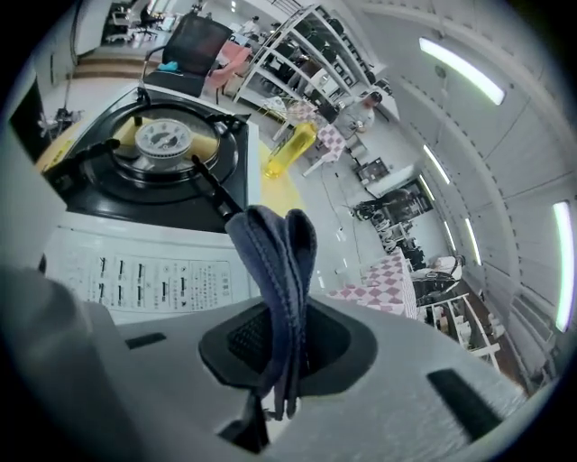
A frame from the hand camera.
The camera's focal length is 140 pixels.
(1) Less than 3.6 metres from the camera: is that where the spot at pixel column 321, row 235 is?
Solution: yes
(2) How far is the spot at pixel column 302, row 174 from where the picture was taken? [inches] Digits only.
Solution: 80.5
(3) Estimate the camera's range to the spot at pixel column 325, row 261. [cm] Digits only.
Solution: 161.0
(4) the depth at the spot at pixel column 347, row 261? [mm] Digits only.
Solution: 1954
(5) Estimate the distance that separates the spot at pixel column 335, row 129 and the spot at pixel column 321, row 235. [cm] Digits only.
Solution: 143.2
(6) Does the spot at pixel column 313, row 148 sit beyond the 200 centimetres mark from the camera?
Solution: yes
